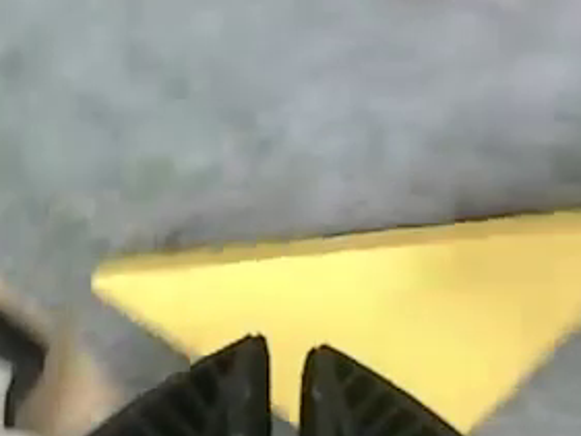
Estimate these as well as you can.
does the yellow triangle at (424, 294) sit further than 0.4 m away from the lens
no

